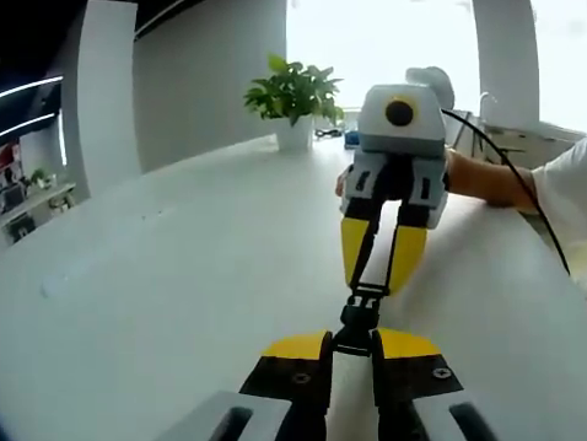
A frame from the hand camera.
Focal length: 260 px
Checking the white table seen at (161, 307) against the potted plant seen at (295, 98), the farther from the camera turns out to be the potted plant.
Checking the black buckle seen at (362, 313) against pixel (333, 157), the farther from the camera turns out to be pixel (333, 157).
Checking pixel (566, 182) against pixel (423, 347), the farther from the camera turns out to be pixel (566, 182).
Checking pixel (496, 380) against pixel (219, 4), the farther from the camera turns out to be pixel (219, 4).
